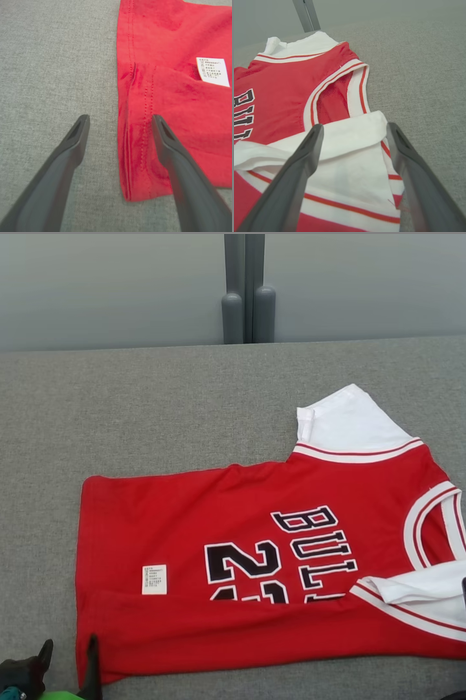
Give me the range from the camera to the white sleeve at (349, 155). I need it in inches.

Roughly 5.2 inches

Tell me: the spot at pixel (316, 24) or the spot at pixel (255, 103), which is nearer the camera?

The spot at pixel (255, 103)

Find the distance between the spot at pixel (336, 127) and the camera. I need it in inches.

Roughly 5.8 inches

I'm trying to figure out if the spot at pixel (451, 94) or the spot at pixel (275, 55) is closer to the camera. Which?

The spot at pixel (451, 94)

